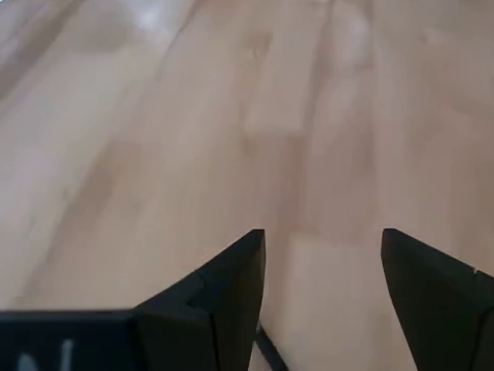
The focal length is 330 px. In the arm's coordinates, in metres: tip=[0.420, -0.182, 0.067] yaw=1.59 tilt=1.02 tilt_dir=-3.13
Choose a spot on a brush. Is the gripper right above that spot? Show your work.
Brush: pixel (268, 353)
Going straight down, the gripper lands at: (315, 316)
Gap right in the image ≈ -0.022 m
Gap up in the image ≈ -0.017 m
Image right, in the arm's axes = (cos(yaw), sin(yaw)) = (cos(1.59), sin(1.59)) = (-0.019, 1.000)
Image up, in the arm's axes = (-sin(yaw), cos(yaw)) = (-1.000, -0.019)
Move = gap right × image right + gap up × image up = -0.022 × (-0.019, 1.000) + (-0.017) × (-1.000, -0.019) = (0.017, -0.022) m
New position = tip + move = (0.420, -0.182) + (0.017, -0.022) = (0.437, -0.204) m
Length of the move = √(0.017² + (-0.022)²) = 0.028 m
Lined up (within 0.02 m)? 0.028 ≥ 0.02, so no
